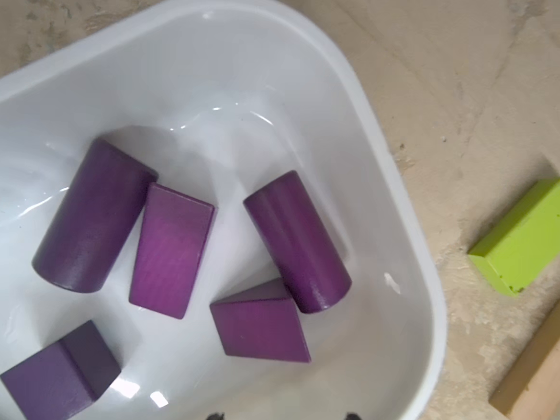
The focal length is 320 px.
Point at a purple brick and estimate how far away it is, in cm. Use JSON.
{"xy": [177, 215], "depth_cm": 14.3}
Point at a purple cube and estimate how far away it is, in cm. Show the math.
Position in the image: (59, 381)
Edge pixels: (45, 347), (82, 409)
Size in pixels = √((82 - 45)² + (409 - 347)²) = 72 px
True size ≈ 2.9 cm
Depth = focal length · true size / size in pixels = 320 · 2.9 / 72 = 12.9 cm
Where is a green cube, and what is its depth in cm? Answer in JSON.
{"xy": [547, 217], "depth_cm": 17.5}
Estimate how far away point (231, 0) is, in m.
0.099
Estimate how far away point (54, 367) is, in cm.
13.7
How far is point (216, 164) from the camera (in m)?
0.165
